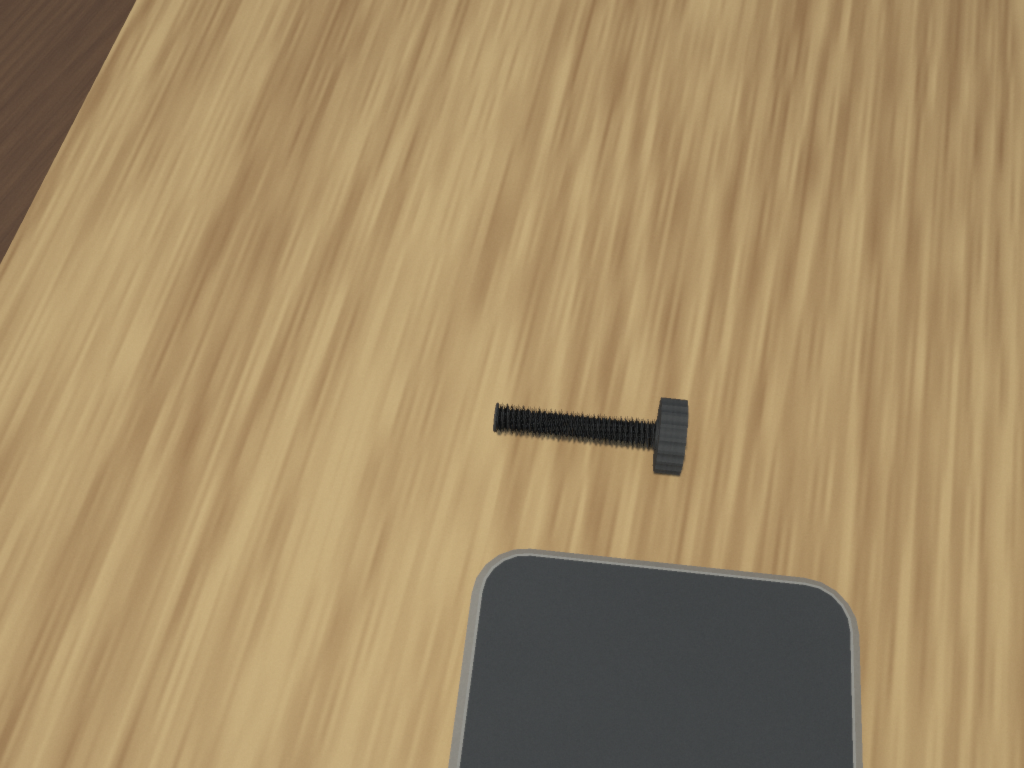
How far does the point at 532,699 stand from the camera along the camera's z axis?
207 mm

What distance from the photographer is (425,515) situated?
0.762 feet

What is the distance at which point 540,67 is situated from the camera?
28.7 centimetres

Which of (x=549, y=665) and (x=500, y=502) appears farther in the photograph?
(x=500, y=502)

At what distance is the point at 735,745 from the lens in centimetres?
20.3

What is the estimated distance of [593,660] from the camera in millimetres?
210

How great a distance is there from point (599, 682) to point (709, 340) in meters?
0.078

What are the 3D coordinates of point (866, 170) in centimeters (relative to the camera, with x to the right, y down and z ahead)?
(7.9, -4.8, 27.2)

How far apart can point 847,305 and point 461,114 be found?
0.317 ft

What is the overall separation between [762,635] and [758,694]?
0.034 feet

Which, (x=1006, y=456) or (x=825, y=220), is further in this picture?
(x=825, y=220)

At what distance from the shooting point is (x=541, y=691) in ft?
0.681

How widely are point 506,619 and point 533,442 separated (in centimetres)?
4.0

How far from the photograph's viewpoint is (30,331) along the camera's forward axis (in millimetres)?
252

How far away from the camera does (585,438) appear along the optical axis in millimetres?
233

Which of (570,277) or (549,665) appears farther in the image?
(570,277)

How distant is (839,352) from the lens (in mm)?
250

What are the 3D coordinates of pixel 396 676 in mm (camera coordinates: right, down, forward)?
(-21, 52, 217)

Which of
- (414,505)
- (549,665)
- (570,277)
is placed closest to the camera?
(549,665)

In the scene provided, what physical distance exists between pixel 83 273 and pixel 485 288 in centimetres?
8.5

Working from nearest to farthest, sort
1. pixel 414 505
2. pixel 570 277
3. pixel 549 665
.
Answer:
1. pixel 549 665
2. pixel 414 505
3. pixel 570 277

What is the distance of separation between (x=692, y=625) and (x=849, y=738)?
32 mm

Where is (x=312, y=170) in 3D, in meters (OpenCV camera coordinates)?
(-0.044, -0.048, 0.272)
